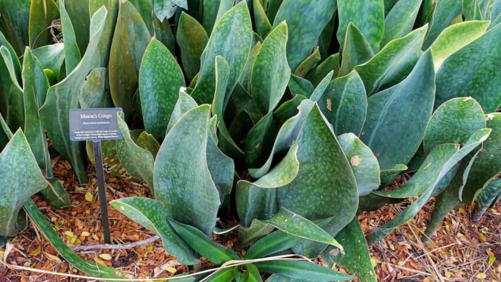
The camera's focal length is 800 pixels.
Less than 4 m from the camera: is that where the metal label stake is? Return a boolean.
true

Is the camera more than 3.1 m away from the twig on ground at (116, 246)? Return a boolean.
false

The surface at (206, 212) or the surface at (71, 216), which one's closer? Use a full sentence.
Between the surface at (71, 216) and the surface at (206, 212), the one closer to the camera is the surface at (206, 212).

